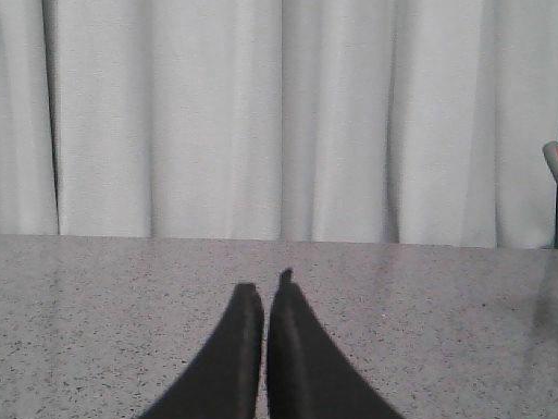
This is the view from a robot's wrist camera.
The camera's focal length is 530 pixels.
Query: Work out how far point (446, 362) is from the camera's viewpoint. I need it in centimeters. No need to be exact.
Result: 42 cm
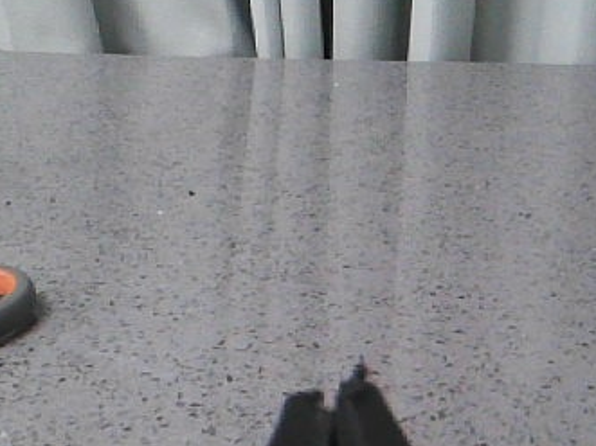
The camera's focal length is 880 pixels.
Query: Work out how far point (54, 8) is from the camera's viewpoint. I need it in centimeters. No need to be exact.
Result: 65 cm
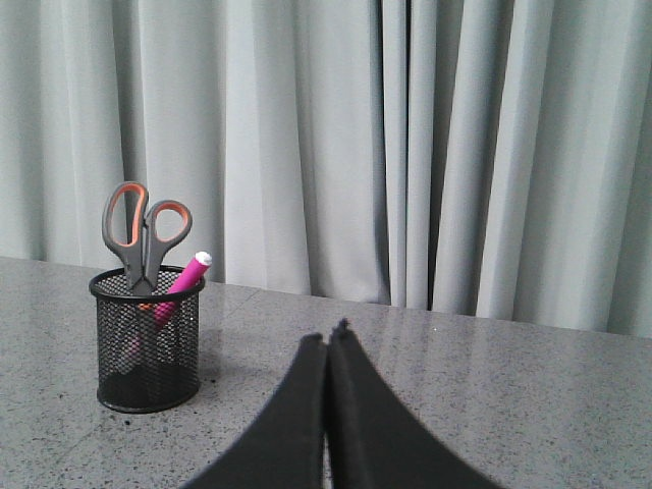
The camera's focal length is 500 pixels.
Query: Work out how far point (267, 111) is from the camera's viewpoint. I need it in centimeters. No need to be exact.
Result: 66 cm
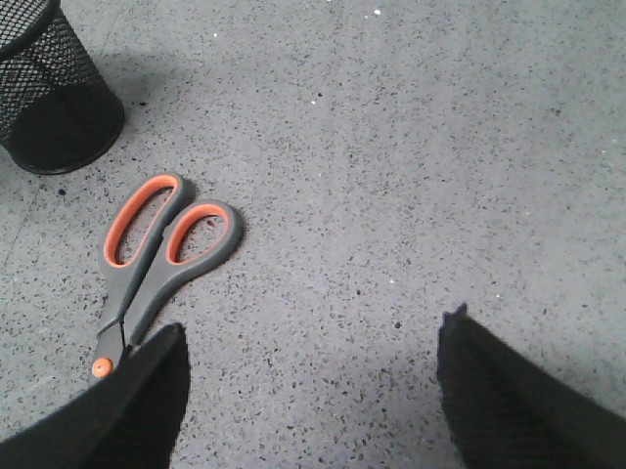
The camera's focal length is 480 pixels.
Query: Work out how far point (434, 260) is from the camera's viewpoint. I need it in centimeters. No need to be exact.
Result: 26 cm
